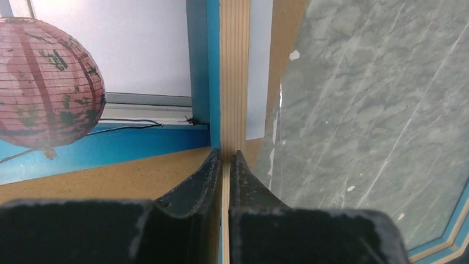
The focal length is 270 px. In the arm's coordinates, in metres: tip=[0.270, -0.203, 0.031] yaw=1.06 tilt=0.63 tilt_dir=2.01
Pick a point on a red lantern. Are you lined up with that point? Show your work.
Red lantern: at (36, 69)
Spot straight below the gripper: (217, 140)
Error right in the picture ≈ -0.082 m
Error up in the picture ≈ 0.049 m
Picture right, in the arm's axes = (cos(yaw), sin(yaw)) = (cos(1.06), sin(1.06)) = (0.489, 0.872)
Picture up, in the arm's axes = (-sin(yaw), cos(yaw)) = (-0.872, 0.489)
Move = error right × picture right + error up × picture up = -0.082 × (0.489, 0.872) + 0.049 × (-0.872, 0.489) = (-0.083, -0.048) m
New position = tip + move = (0.270, -0.203) + (-0.083, -0.048) = (0.187, -0.251) m
Distance to move = √((-0.083)² + (-0.048)²) = 0.096 m
Lined up (within 0.02 m)? 0.096 ≥ 0.02, so no
